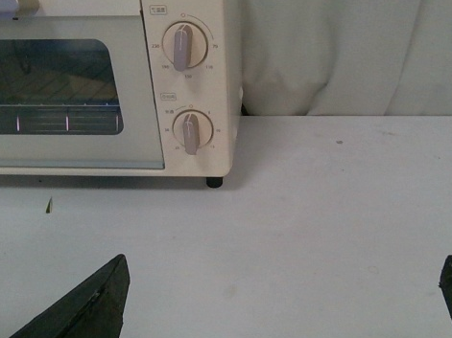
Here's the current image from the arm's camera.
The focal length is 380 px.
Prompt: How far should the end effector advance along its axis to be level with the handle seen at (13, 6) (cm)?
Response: About 22 cm.

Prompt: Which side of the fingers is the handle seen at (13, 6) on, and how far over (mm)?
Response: Left 174 mm.

